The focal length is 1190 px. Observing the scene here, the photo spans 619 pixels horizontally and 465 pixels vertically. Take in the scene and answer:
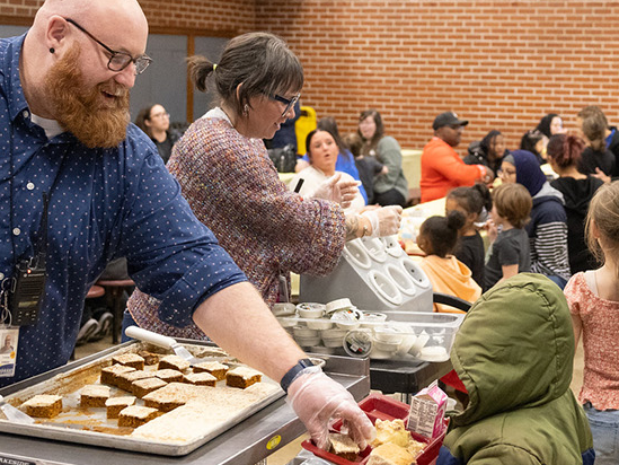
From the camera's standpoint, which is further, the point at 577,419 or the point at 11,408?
the point at 577,419

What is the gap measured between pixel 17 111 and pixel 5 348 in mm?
420

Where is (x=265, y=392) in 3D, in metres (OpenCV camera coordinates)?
(-0.08, 0.30, 2.28)

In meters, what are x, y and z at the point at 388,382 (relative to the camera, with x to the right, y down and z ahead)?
(0.18, 0.35, 2.78)

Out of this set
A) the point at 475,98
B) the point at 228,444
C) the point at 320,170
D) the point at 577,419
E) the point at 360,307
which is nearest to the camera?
the point at 228,444

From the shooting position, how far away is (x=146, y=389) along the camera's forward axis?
2.29m

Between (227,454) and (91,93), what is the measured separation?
0.67 meters

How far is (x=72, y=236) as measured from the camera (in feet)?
7.24

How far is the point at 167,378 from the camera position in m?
2.40

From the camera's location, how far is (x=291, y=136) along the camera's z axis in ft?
38.4

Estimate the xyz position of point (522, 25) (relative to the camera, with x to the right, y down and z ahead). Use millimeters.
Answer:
(2403, -2340, 13302)

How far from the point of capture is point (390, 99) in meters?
14.1

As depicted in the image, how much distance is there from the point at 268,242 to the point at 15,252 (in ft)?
3.27

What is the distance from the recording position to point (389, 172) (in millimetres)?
10638

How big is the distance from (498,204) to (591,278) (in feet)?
7.14

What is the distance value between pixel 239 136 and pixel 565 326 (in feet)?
3.25

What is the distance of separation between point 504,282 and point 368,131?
9.01 metres

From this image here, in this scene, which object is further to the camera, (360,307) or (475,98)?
(475,98)

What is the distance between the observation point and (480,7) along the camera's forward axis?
529 inches

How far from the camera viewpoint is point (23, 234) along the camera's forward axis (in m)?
2.15

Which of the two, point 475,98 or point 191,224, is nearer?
point 191,224

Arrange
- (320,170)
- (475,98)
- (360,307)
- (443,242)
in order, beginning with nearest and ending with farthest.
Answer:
(360,307), (443,242), (320,170), (475,98)

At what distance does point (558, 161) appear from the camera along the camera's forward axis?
6.90 metres
